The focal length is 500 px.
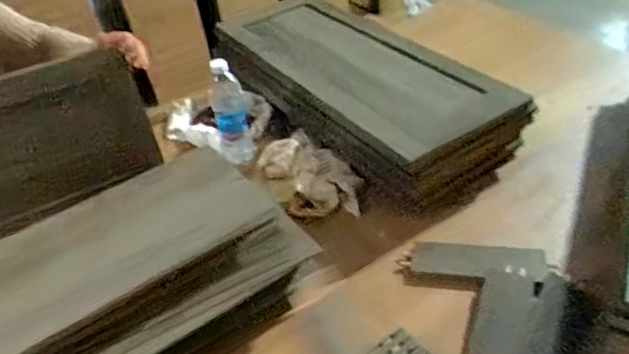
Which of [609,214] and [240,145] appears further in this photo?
[240,145]

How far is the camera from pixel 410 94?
3.314ft

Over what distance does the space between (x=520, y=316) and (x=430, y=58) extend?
0.559m

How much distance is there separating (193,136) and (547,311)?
32.17 inches

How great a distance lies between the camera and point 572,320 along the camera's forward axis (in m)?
0.585

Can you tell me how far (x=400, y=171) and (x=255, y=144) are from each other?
1.276 ft

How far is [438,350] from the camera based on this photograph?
75.4 centimetres

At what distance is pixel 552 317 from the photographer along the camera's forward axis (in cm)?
61.4

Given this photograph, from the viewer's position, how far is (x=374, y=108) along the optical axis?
1.143 meters

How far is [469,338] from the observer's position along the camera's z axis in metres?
0.730

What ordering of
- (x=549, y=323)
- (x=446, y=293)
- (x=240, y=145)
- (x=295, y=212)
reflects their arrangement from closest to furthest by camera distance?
1. (x=549, y=323)
2. (x=446, y=293)
3. (x=295, y=212)
4. (x=240, y=145)

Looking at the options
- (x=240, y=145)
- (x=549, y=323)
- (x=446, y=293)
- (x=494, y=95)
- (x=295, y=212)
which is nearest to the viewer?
(x=549, y=323)

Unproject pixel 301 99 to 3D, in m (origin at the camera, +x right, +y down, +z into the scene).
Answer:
(-0.027, -0.166, 1.074)

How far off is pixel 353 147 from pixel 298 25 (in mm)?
423

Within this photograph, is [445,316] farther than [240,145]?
No

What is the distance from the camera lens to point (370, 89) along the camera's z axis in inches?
44.42

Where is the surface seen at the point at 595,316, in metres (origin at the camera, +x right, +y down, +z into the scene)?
(0.313, 0.156, 0.557)

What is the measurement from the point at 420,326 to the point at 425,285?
2.69 inches

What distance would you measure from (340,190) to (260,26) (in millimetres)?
612

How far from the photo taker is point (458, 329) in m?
0.734

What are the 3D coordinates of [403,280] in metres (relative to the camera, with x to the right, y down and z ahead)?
(0.142, 0.164, 0.793)

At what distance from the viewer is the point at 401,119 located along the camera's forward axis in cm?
107.5

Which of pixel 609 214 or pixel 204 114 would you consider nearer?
pixel 609 214
